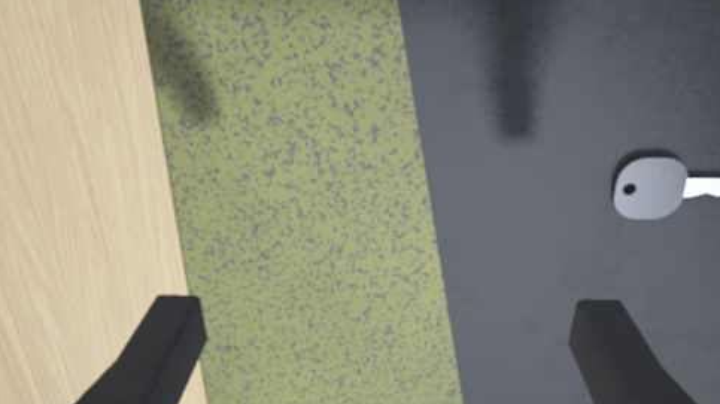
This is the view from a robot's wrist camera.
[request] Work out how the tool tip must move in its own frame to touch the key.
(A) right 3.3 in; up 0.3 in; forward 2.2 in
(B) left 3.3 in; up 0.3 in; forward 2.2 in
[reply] A
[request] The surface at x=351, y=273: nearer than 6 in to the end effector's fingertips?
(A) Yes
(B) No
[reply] A
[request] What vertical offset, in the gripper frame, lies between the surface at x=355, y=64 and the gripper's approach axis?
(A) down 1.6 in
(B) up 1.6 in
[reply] B
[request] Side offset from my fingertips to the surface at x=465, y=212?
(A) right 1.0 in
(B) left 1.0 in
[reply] A
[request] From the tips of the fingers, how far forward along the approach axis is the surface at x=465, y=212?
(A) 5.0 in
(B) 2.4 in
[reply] B
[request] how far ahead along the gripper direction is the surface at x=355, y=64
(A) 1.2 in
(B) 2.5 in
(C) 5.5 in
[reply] B
